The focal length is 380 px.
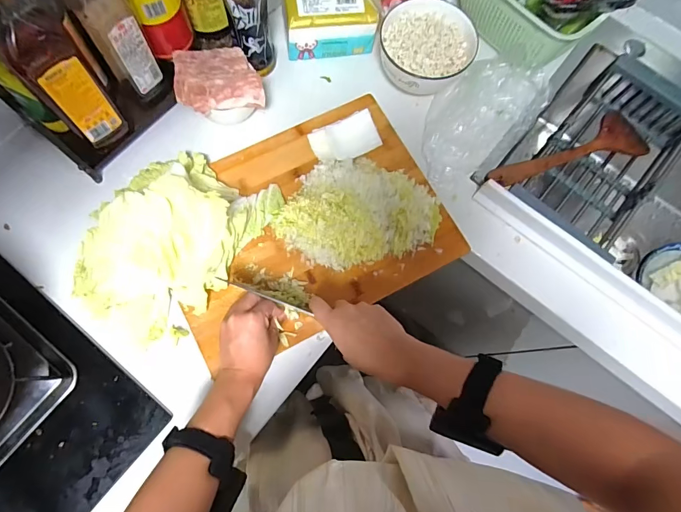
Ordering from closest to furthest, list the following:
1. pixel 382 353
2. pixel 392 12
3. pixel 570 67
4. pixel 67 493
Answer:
pixel 382 353 → pixel 67 493 → pixel 392 12 → pixel 570 67

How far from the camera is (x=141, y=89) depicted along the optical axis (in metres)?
0.571

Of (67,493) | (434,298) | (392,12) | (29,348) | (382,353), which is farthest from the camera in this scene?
(434,298)

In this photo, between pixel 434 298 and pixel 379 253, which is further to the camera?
pixel 434 298

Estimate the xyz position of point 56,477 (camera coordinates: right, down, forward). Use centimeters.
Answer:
(-36.2, 28.2, 45.5)

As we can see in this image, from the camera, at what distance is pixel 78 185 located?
1.893 feet

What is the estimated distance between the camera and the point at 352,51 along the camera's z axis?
67.9cm

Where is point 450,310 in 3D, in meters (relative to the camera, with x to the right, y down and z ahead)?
(0.361, 0.182, 1.285)

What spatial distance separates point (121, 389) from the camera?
0.497 meters

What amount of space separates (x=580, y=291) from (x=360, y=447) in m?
0.490

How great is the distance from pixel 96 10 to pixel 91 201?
0.841 feet

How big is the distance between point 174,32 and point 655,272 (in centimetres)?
94.2

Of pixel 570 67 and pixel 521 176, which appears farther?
pixel 570 67

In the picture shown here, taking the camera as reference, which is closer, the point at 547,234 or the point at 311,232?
the point at 311,232

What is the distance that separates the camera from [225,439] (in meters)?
0.375

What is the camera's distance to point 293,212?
21.37 inches

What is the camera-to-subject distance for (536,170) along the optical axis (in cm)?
65.1

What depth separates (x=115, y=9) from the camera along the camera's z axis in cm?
51.0

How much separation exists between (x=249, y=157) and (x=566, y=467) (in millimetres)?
540

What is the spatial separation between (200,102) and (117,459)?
503 millimetres

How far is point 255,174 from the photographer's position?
0.593m

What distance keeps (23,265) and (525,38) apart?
840 millimetres

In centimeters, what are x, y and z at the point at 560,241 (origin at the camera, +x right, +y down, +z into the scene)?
(32.6, -2.1, 59.6)
